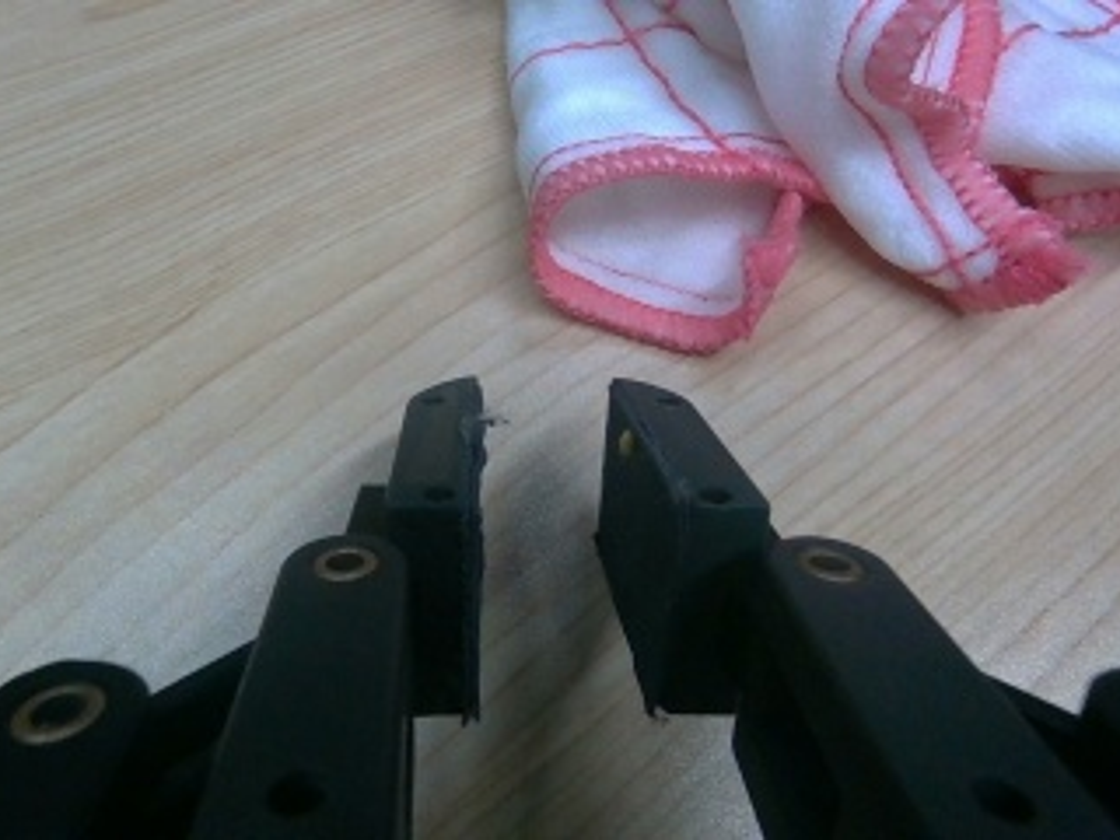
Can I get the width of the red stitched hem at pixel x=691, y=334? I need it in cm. Approx. 3.9 centimeters.
